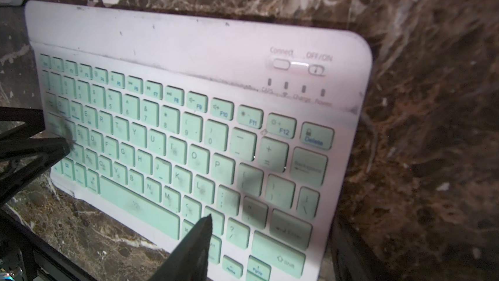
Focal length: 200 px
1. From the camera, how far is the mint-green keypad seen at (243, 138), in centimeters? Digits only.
9.6
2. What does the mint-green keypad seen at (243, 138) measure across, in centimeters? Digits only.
1.3
